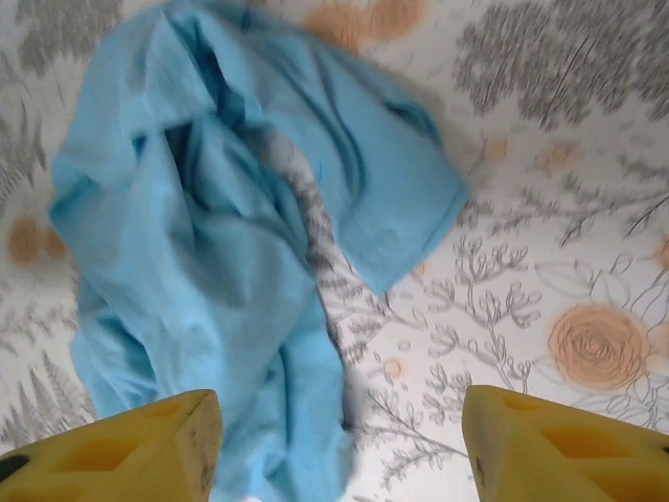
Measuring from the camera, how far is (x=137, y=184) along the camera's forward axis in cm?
21.5

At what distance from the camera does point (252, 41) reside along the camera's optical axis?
8.57 inches

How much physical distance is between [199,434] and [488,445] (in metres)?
0.057

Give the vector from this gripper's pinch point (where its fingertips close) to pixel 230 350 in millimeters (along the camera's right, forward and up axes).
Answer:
(-51, 96, -11)

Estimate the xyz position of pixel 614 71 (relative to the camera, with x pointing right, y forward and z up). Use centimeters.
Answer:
(13.0, 19.0, 8.4)

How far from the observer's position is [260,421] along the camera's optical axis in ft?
0.736

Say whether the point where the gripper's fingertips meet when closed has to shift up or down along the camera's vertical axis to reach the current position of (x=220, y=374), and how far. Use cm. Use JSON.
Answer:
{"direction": "down", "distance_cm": 2.2}

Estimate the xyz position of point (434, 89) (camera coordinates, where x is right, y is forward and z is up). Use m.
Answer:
(0.052, 0.219, 0.087)

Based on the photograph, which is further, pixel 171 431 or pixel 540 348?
pixel 540 348

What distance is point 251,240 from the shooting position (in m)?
0.209

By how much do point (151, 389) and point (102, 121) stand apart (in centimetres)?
16.8

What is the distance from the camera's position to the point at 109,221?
0.244 meters

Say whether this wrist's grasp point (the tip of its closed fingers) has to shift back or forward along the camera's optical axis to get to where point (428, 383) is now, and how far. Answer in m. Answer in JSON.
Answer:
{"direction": "forward", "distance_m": 0.118}

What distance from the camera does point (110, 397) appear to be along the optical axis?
0.874 ft

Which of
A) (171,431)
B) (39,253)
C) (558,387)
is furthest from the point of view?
(39,253)

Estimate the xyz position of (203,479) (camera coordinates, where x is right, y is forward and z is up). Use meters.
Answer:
(-0.028, 0.083, -0.047)

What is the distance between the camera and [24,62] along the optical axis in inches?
13.54

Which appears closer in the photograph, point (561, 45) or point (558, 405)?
point (558, 405)

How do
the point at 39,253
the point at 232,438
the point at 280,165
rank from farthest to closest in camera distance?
the point at 39,253, the point at 280,165, the point at 232,438

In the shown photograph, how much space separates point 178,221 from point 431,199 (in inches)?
4.94

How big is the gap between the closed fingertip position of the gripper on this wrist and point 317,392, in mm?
142

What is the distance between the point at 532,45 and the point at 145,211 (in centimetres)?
21.4

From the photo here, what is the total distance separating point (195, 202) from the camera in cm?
22.3

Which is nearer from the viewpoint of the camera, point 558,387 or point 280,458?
point 558,387

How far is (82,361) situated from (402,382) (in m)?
0.215

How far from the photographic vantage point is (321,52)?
0.224 m

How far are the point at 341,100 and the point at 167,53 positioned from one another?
91 millimetres
